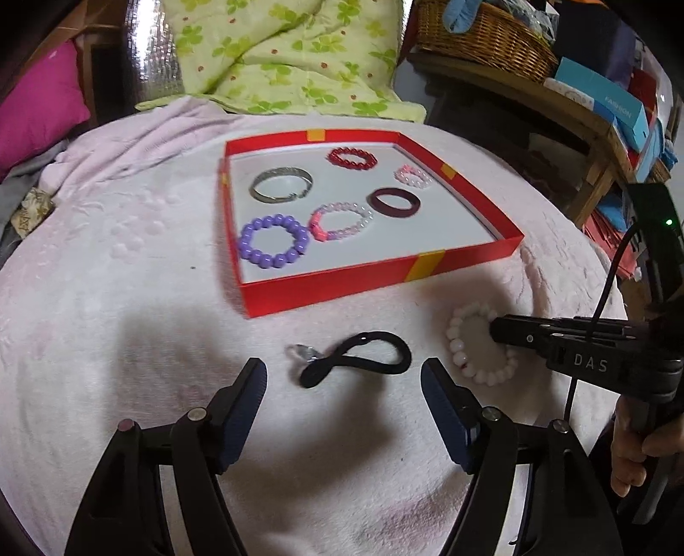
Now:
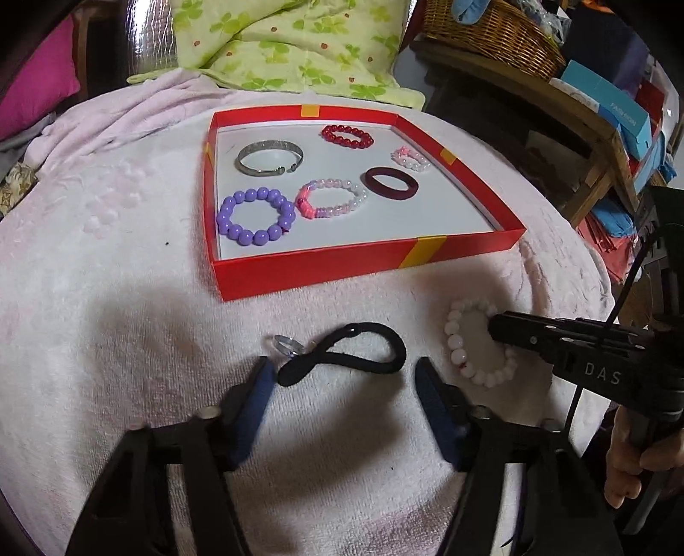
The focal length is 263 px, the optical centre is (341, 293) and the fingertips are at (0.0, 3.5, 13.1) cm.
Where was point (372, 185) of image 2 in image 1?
[378, 205]
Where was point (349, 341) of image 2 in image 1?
[360, 348]
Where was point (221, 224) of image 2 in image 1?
[242, 250]
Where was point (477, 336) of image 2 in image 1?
[479, 339]
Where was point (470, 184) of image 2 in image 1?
[471, 197]
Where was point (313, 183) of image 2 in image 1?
[323, 207]
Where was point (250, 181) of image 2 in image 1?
[266, 208]
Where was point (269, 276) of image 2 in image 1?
[289, 295]
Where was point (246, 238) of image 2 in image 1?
[267, 261]
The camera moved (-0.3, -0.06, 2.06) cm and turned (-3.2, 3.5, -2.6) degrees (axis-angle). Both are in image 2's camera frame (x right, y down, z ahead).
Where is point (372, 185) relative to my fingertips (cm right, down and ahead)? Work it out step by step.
Same point in image 1: (378, 205)
Lens distortion: small
With the camera's turn undone = (378, 205) rotated by (3.2, -3.5, 2.6) degrees = (367, 190)
Parallax in x = 367 - 372 = -5 px, too small to triangulate
Depth by eye ~ 21.6 cm
Right of the camera ~ 2.8 cm
Down from the camera ~ -9.5 cm
From the fingertips = (right, down, depth) - fingertips = (2.8, -9.5, 21.6) - (0.0, 3.5, 13.1) = (2.8, -13.0, 8.5) cm
Between the fingers? no
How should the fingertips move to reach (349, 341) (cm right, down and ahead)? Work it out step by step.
Same point in image 1: (360, 348)
Lens distortion: small
With the camera's turn undone = (360, 348) rotated by (3.2, -3.5, 2.6) degrees = (342, 333)
Parallax in y = 333 - 341 = -8 px, too small to triangulate
Depth by eye ~ 13.9 cm
Right of the camera = (x - centre x) * depth / focal length = (349 - 341) * 13.9 / 263 = 0.4 cm
Down from the camera = (y - centre y) * depth / focal length = (341 - 293) * 13.9 / 263 = 2.5 cm
From the fingertips = (right, down, depth) - fingertips = (0.4, 2.5, 13.9) - (0.0, 3.5, 13.1) = (0.4, -1.0, 0.8) cm
Between the fingers? maybe
